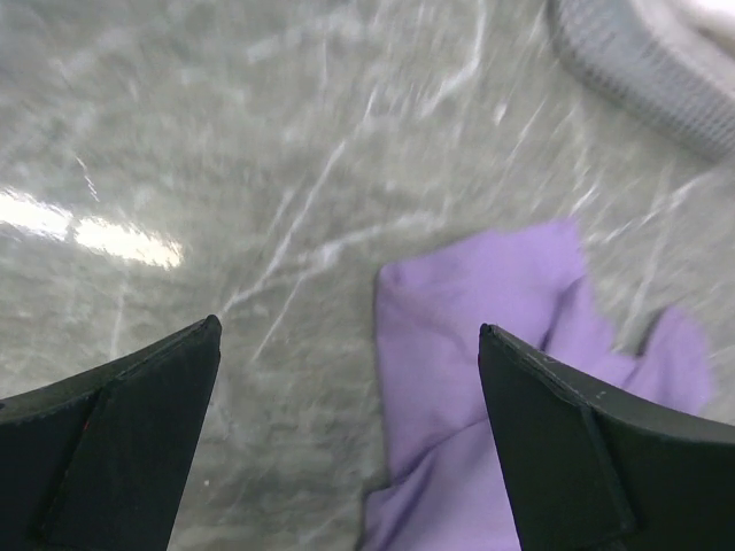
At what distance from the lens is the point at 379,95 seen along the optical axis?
31.1 cm

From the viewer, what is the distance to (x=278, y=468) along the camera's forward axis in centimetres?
26.0

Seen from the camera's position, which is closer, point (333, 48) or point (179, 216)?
point (179, 216)

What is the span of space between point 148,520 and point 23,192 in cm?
19.5

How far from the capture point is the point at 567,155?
38.4 centimetres

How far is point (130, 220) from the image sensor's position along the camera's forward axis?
9.44 inches

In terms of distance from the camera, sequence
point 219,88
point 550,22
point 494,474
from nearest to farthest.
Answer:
point 219,88
point 494,474
point 550,22

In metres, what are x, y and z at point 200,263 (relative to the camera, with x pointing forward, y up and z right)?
(0.252, 0.008, -0.093)

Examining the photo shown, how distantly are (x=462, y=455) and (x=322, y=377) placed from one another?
108mm

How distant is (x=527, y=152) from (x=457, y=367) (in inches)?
7.30

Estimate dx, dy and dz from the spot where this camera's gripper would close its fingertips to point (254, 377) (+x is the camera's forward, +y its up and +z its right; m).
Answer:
(0.110, -0.039, -0.058)

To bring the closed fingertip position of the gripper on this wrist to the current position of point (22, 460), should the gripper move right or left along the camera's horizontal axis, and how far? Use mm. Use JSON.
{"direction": "left", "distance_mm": 44}

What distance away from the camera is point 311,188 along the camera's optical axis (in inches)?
11.19

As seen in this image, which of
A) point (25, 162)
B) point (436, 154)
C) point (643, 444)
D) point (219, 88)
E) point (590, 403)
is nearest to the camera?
point (643, 444)

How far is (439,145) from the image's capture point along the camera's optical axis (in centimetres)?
32.8

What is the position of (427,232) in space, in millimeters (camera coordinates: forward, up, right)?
(317, 32, 44)

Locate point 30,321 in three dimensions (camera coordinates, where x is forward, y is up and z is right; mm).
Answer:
(217, -21, -164)

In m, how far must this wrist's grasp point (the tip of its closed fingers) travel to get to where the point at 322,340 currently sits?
0.13

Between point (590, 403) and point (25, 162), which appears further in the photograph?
point (25, 162)

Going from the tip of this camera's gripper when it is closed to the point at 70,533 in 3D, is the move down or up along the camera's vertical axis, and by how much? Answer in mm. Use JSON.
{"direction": "down", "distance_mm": 27}

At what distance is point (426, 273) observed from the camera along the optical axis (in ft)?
1.03

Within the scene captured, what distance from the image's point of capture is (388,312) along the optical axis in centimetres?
29.9

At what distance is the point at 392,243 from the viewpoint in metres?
0.30

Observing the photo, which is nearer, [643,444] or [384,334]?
[643,444]

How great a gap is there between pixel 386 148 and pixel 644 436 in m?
0.27

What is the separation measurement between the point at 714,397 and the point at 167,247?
1.685ft

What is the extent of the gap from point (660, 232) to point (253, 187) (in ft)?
1.26
